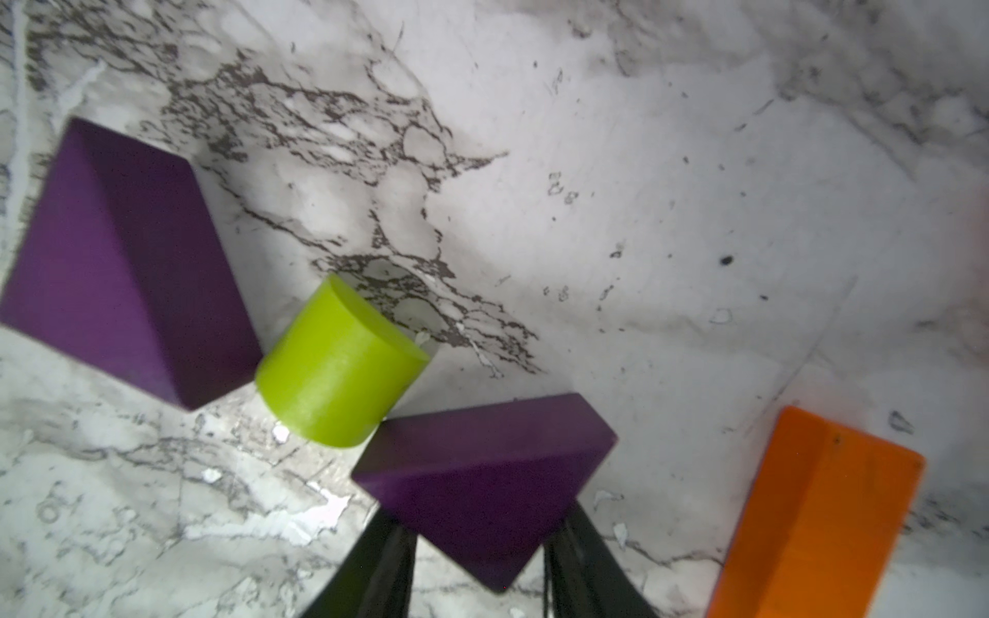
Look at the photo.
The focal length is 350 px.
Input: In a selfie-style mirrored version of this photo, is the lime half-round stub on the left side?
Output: No
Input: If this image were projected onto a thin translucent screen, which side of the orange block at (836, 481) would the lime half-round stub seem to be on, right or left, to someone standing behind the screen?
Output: Right
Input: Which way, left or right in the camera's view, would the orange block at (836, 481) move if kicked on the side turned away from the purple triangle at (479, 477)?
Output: Left
